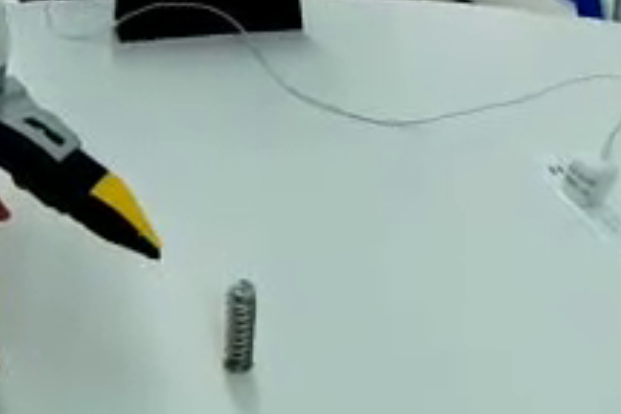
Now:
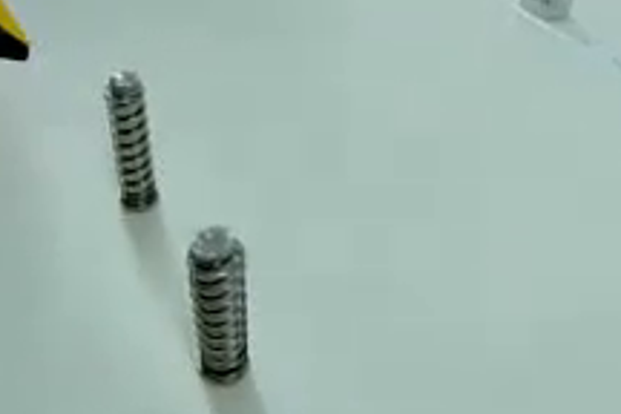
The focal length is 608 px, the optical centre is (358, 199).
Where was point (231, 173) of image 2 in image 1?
[308, 348]
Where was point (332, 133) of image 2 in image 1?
[389, 319]
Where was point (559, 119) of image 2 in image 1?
[575, 314]
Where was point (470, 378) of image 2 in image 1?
out of view
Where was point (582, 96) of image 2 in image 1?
[599, 290]
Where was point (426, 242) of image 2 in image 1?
out of view
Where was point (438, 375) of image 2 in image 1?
out of view
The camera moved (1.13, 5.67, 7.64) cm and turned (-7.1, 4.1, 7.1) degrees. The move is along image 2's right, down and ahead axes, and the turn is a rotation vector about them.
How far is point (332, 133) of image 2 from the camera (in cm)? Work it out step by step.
Same point in image 1: (389, 319)
Lens distortion: small
With the camera's turn undone = (389, 319) rotated by (7.1, -4.1, -7.1) degrees = (355, 240)
Disparity in y = 240 − 133 = 107 px
Pixels from centre = 240 − 199 = 41 px
Depth = (focal length × move down − pixels from centre × move ahead) ÷ disparity = (608 × 5.67 − 41 × 7.64) ÷ 107 = (3447.36 − 313.24) ÷ 107 = 3134.12 ÷ 107 = 29.3 cm
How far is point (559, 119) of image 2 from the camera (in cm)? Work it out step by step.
Same point in image 1: (575, 314)
Lens distortion: too large to triangulate
Depth by eye ≈ 32.6 cm
